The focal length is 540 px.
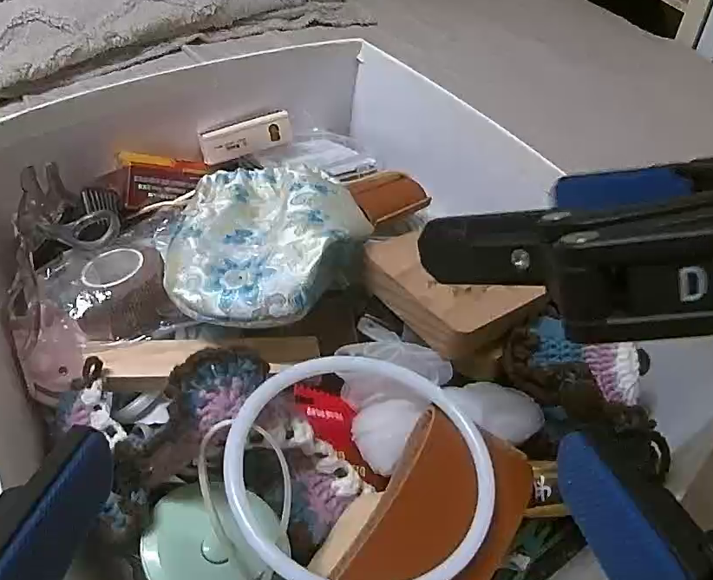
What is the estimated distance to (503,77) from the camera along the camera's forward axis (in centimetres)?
57.9

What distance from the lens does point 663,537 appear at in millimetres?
68

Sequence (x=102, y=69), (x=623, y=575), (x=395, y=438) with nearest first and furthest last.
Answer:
(x=623, y=575) → (x=395, y=438) → (x=102, y=69)

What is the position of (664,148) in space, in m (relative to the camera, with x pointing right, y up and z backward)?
(0.353, 0.157, -0.519)

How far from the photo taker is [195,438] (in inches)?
6.03

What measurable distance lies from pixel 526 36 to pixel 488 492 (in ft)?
2.348

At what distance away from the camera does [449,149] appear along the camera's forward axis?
30.3 cm

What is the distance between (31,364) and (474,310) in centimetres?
18.5

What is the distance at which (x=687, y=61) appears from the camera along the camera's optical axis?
28.49 inches

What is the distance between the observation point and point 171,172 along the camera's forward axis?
26.5 cm

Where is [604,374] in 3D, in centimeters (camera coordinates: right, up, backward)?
(10.3, -3.5, -20.3)

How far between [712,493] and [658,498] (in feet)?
0.843

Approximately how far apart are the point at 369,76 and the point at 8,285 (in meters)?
0.258

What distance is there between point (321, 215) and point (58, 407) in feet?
0.446

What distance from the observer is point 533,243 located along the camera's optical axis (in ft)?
0.397

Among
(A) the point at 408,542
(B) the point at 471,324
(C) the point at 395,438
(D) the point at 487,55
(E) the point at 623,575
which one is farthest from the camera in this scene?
(D) the point at 487,55

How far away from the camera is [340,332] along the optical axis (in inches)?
9.14

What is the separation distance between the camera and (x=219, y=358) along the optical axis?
0.514 feet

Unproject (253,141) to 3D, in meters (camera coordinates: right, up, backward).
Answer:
(-0.062, 0.089, -0.310)

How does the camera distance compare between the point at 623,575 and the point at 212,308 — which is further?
the point at 212,308

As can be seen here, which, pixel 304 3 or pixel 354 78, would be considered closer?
pixel 354 78

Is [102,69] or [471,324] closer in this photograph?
[471,324]

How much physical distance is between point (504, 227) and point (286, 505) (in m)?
0.110
